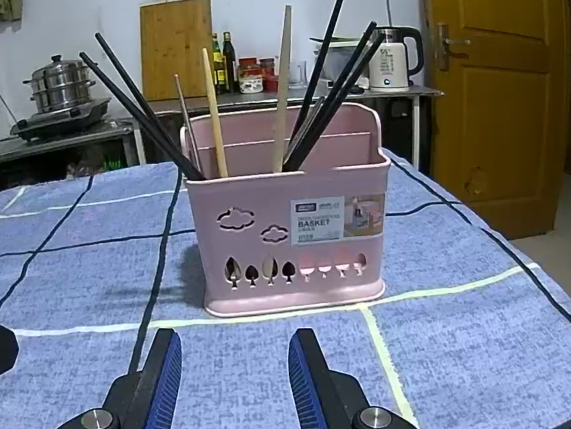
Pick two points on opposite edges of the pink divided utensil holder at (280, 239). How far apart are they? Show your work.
Real size ≈ 13.5 cm
Edge pixels: (194, 218), (384, 198)
Size in pixels = √((384 - 194)² + (218 - 198)²) = 191 px
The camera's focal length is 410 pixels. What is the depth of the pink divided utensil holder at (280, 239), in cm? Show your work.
Distance from the camera = focal length · real size / size in pixels = 410 · 13.5 / 191 = 29.0 cm
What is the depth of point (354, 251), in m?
0.29
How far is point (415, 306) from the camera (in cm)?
28.3
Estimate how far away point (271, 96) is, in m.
1.42
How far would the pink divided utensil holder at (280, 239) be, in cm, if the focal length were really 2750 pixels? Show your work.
Distance from the camera = focal length · real size / size in pixels = 2750 · 13.5 / 191 = 194.4 cm
